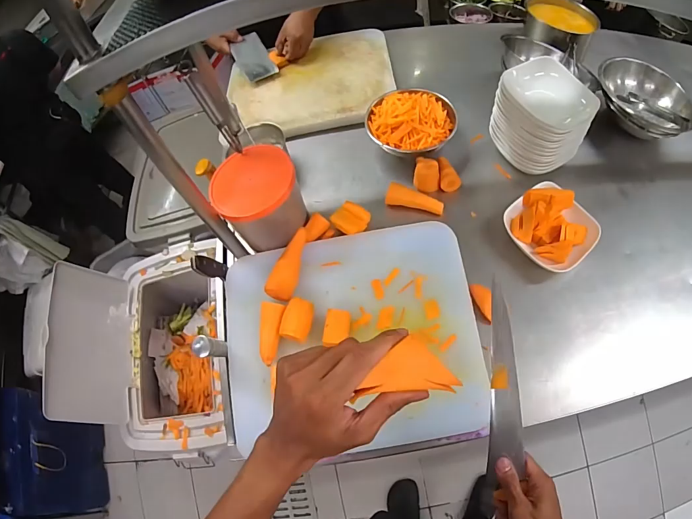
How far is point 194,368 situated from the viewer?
0.97 m

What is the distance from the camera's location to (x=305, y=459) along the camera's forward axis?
11.67 inches

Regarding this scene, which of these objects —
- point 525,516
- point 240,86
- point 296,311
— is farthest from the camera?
point 240,86

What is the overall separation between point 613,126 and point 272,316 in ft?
2.78

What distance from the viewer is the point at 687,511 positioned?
3.038 ft

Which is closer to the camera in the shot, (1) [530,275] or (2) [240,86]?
(1) [530,275]

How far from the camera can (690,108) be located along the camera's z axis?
24.90 inches

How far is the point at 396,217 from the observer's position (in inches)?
29.21

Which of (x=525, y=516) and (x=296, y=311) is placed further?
(x=296, y=311)

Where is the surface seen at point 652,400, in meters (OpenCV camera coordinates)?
(1.172, 0.511, 1.159)

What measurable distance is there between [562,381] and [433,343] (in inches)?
8.75

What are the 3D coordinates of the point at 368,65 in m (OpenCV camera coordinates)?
(0.034, -0.450, 0.864)

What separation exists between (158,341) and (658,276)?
3.889 feet

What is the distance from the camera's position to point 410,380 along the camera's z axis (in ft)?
0.89

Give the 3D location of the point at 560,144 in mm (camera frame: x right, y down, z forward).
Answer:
(361, -215, 616)

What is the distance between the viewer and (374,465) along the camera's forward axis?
4.096 feet

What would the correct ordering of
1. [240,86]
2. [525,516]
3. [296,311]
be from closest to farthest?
[525,516], [296,311], [240,86]

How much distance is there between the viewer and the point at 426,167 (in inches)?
28.03

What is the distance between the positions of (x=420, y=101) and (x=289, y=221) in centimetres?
32.8

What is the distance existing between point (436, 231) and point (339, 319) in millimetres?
216

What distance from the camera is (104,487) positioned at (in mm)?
1390

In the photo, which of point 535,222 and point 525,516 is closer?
point 525,516

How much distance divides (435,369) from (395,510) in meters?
1.14
